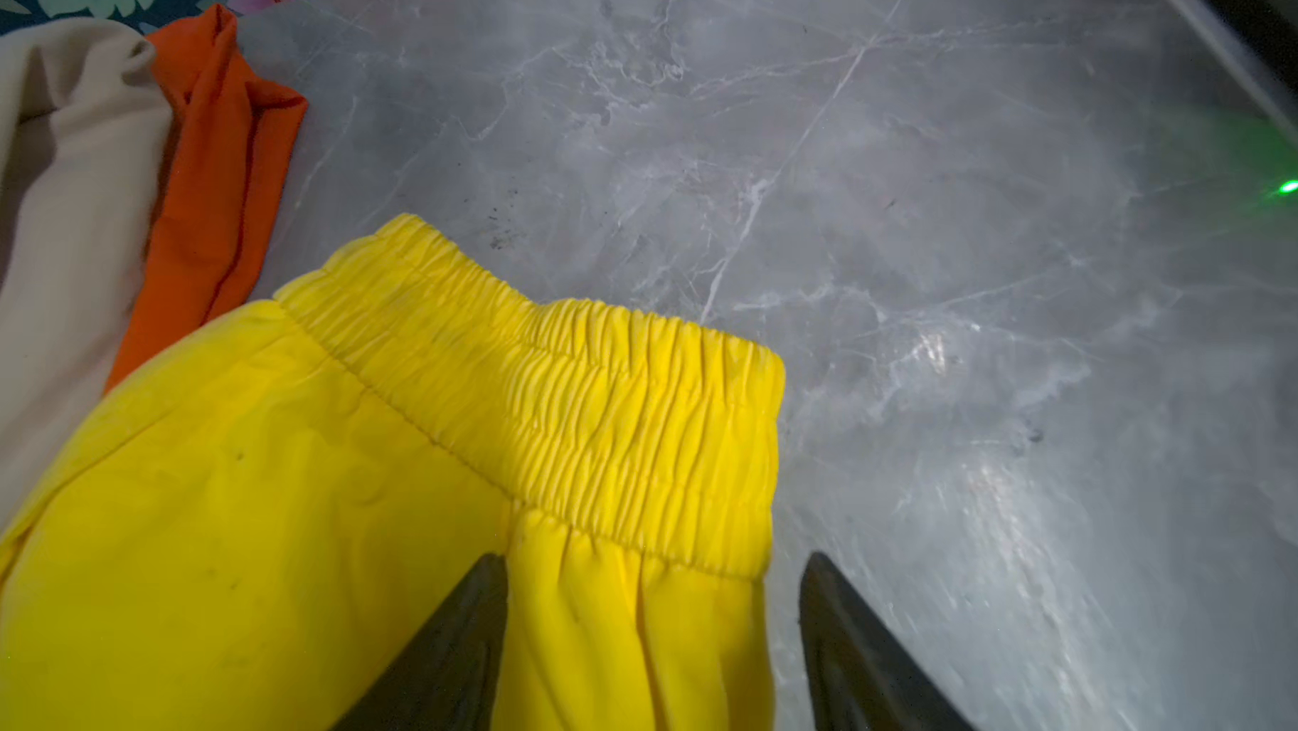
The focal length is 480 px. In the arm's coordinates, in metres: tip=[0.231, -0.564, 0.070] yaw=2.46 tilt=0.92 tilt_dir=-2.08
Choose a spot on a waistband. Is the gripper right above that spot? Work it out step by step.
Waistband: pixel (590, 379)
Going straight down, the gripper lands at: (654, 584)
Error right in the picture ~ -0.016 m
Error up in the picture ~ 0.041 m
Picture right, in the arm's axes = (cos(yaw), sin(yaw)) = (cos(2.46), sin(2.46)) = (-0.777, 0.630)
Picture up, in the arm's axes = (-sin(yaw), cos(yaw)) = (-0.630, -0.777)
Move = error right * picture right + error up * picture up = -0.016 * (-0.777, 0.630) + 0.041 * (-0.630, -0.777) = (-0.013, -0.042) m
Goal = tip + move = (0.231, -0.564) + (-0.013, -0.042) = (0.218, -0.606) m
Distance to move = sqrt((-0.013)**2 + (-0.042)**2) = 0.044 m
Lined up (within 0.02 m)? 0.044 >= 0.02, so no
